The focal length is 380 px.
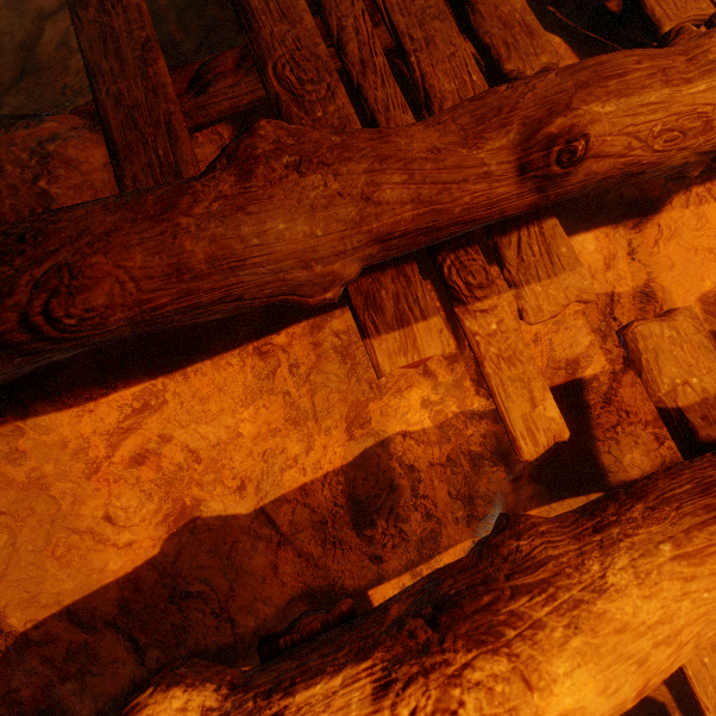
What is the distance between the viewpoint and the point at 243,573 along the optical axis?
142 centimetres

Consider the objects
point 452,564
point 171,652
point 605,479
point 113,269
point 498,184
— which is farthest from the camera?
point 605,479

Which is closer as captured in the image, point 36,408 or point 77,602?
point 36,408

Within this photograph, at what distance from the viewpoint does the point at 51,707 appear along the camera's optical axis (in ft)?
3.78

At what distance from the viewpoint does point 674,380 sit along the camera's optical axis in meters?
1.17

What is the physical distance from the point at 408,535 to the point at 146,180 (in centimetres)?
156

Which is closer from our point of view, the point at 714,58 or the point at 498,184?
the point at 498,184

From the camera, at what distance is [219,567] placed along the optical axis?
1.40m

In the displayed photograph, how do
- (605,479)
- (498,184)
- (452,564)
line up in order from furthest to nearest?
(605,479), (498,184), (452,564)

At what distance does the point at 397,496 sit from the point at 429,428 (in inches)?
12.0

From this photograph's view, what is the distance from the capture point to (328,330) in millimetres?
1488

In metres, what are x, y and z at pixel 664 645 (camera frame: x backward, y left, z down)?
(-0.71, -0.58, 0.54)

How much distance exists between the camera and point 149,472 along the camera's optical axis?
4.28ft

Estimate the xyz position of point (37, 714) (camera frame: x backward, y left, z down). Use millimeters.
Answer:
(-1111, 931, 1035)

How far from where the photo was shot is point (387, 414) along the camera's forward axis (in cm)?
155

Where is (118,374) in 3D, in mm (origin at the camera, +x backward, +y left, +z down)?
(-1203, 754, 51)

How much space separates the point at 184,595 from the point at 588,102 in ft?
6.47

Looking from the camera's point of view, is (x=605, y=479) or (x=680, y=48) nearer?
(x=680, y=48)

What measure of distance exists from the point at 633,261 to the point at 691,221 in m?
0.26

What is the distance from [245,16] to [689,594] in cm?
203

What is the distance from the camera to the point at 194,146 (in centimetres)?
133

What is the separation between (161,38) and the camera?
6.39 ft

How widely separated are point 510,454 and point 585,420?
0.34m
